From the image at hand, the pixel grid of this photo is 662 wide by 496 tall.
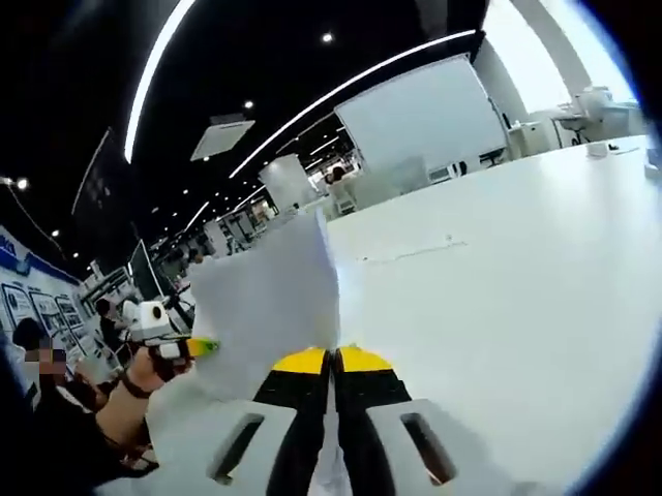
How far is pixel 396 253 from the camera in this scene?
454 mm

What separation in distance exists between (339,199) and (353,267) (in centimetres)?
340.2

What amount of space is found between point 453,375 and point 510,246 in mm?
237

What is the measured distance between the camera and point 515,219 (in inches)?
12.08

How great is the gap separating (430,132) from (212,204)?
5.366 metres

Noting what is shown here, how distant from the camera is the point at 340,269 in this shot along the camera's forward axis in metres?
0.532

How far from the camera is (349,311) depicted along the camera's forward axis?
350 millimetres

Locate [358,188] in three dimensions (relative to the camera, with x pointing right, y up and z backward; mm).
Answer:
(153, 361, -1203)

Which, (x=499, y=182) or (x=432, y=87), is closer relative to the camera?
(x=499, y=182)

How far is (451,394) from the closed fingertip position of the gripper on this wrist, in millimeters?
118

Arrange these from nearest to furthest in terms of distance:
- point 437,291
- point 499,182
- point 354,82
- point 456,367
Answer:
point 456,367 < point 437,291 < point 499,182 < point 354,82

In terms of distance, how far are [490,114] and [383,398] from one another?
4.634ft

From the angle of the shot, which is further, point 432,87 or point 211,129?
point 211,129

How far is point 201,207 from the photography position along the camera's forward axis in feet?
15.985

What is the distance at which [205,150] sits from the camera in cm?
285.6

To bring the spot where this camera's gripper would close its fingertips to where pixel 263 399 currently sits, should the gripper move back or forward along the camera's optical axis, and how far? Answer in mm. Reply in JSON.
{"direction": "back", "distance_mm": 71}

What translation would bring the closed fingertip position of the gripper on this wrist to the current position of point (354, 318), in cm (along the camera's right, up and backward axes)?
(2.3, -4.8, -19.6)

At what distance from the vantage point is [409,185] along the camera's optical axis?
101.0cm

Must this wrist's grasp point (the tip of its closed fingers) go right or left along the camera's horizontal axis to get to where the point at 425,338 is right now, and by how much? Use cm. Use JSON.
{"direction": "right", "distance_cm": 9.6}

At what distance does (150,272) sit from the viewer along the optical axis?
63.6cm

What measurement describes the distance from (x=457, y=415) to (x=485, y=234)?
0.330 meters

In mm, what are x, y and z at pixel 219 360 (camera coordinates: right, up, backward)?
(-162, -158, -258)

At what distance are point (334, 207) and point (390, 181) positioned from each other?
9.313 feet

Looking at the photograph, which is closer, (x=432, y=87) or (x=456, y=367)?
(x=456, y=367)

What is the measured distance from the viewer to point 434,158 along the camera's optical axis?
1.056 metres

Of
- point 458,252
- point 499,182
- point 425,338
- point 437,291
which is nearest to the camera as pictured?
point 425,338

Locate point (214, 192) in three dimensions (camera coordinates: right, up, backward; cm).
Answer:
(-299.5, 150.9, -486.0)
